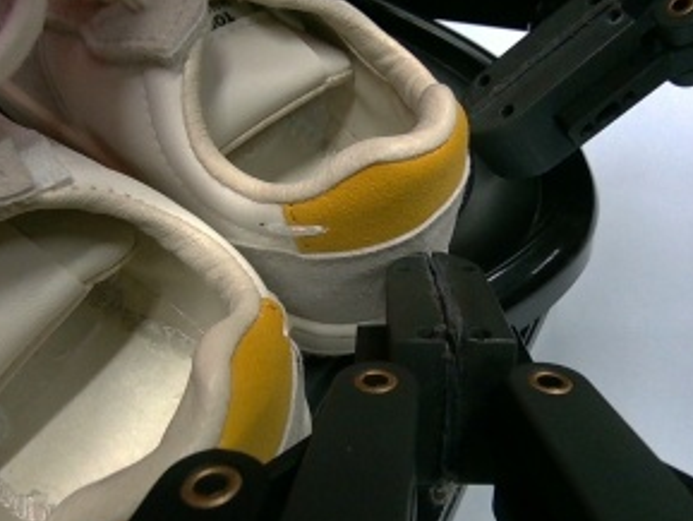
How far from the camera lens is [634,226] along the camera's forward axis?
280 mm

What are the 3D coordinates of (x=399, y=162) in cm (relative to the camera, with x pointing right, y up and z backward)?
(1.0, 1.8, -9.6)

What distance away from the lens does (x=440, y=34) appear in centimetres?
20.1

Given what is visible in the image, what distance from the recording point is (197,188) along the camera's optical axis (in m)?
0.099

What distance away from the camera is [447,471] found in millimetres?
75

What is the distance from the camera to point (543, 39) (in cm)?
11.5

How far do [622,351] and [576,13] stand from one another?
0.178m

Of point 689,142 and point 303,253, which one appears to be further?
point 689,142

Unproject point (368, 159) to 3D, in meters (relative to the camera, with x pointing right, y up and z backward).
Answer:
(0.004, 0.019, -0.096)

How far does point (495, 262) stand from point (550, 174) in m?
0.044

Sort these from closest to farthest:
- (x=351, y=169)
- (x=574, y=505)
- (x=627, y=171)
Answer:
(x=574, y=505), (x=351, y=169), (x=627, y=171)

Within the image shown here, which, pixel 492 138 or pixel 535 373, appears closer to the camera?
pixel 535 373

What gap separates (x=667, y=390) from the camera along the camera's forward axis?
22.1 cm

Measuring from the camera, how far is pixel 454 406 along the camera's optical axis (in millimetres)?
73

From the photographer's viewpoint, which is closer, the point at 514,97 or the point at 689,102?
the point at 514,97

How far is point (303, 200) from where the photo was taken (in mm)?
98

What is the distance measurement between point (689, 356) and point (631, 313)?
0.031 meters

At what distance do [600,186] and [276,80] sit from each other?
0.823ft

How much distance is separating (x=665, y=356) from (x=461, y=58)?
16.4cm

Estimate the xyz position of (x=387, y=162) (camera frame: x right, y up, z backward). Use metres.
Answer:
(0.008, 0.018, -0.096)

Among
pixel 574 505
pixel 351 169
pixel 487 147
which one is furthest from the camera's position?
pixel 487 147

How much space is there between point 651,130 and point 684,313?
0.465ft

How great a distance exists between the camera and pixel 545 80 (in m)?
0.110
